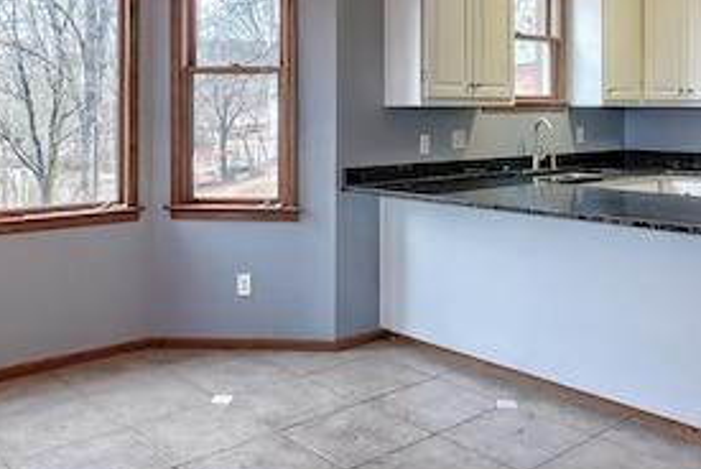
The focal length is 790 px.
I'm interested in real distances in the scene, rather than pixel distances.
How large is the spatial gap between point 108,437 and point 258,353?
1.13 m

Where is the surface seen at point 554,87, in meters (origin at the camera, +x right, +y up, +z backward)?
(1.43, 1.02, -5.35)

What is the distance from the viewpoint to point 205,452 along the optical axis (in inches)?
126

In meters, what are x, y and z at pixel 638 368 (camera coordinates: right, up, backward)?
(1.19, -0.54, -3.31)

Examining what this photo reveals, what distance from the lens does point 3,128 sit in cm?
393

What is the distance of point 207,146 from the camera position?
433cm

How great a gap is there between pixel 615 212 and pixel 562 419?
92cm

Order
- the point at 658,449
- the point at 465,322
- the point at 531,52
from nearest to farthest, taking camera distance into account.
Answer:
the point at 658,449 → the point at 465,322 → the point at 531,52

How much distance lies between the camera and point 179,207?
4345mm

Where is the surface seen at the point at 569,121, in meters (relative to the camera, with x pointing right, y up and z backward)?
(1.55, 0.80, -5.44)

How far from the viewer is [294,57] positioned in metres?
4.16

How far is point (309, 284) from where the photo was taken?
4.35 metres

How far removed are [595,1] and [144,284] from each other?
3408 millimetres

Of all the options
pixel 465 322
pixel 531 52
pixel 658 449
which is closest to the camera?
pixel 658 449

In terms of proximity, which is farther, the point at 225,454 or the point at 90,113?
the point at 90,113

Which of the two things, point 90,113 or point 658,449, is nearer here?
point 658,449

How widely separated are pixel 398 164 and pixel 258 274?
0.98 meters

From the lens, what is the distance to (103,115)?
4194mm

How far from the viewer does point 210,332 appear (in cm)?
447

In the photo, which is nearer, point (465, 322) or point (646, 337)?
point (646, 337)

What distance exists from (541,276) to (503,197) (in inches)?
15.6

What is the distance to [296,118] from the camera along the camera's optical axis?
4226mm

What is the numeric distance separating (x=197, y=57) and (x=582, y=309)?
237 cm
